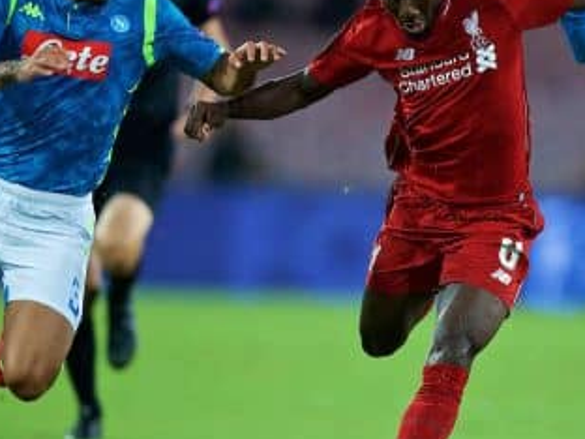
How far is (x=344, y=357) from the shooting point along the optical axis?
34.1m

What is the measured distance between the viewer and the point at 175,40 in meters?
16.2

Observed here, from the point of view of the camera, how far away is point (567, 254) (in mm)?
47444

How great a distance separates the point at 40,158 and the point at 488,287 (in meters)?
1.85

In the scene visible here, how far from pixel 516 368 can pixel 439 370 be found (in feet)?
58.3

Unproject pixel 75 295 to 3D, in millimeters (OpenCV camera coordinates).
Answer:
(-856, 300, 16447)

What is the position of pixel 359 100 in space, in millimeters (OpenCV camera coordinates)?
(869, -1554, 54205)

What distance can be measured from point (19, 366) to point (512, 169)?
206cm

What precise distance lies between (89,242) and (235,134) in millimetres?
32644

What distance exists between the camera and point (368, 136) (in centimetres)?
5286

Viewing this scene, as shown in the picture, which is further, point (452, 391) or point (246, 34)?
point (246, 34)

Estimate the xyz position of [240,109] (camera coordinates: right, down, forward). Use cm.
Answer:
(-20, -43, 1610)

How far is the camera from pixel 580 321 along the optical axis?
4308 centimetres

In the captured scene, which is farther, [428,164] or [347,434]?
[347,434]

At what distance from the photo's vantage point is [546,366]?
3306cm

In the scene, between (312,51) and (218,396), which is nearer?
(218,396)

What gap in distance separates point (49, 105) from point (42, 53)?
147 cm

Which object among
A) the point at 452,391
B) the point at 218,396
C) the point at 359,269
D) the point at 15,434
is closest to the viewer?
the point at 452,391

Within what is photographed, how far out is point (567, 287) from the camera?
47696 millimetres

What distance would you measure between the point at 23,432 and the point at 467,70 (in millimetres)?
7511

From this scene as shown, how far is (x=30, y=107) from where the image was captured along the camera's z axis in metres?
15.9

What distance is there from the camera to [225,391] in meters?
28.3

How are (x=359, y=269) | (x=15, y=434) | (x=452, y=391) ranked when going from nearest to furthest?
(x=452, y=391)
(x=15, y=434)
(x=359, y=269)
